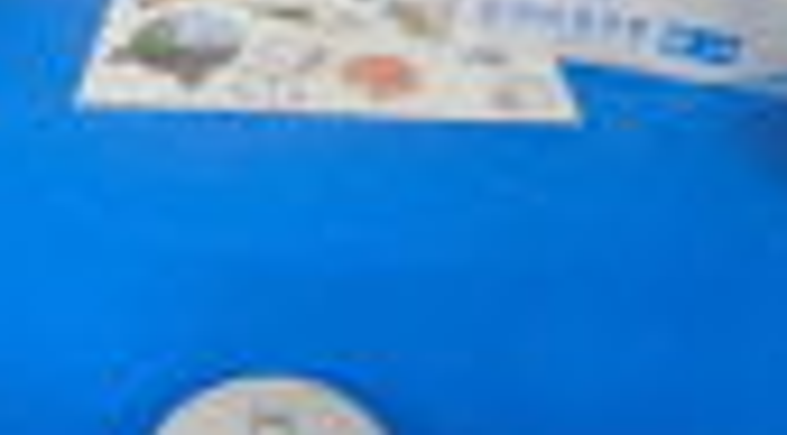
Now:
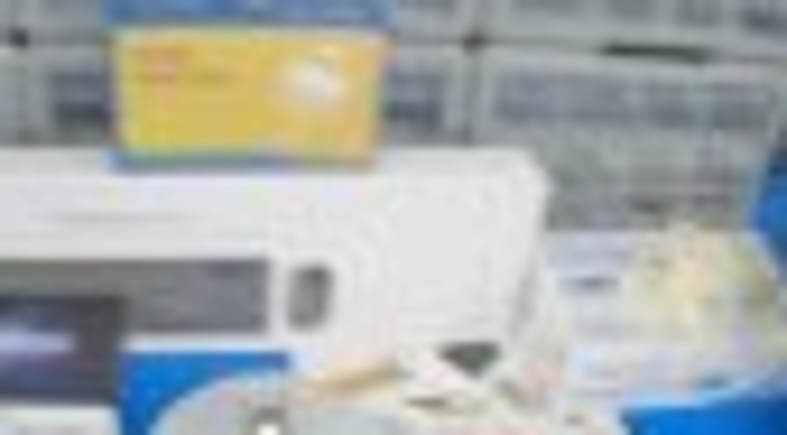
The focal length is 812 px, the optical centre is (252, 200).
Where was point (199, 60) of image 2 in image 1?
out of view
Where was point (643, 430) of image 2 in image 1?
[592, 87]
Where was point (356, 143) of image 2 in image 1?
out of view
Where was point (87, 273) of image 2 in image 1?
out of view
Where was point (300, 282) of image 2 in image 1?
out of view
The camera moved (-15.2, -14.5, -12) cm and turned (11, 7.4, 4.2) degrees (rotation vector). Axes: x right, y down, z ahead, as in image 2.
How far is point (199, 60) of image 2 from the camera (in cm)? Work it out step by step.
In image 1: out of view, so can't triangulate
Depth by eye ≈ 42.8 cm
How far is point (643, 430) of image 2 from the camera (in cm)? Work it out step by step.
In image 1: (592, 87)
Lens distortion: too large to triangulate
Depth by eye ≈ 47.9 cm
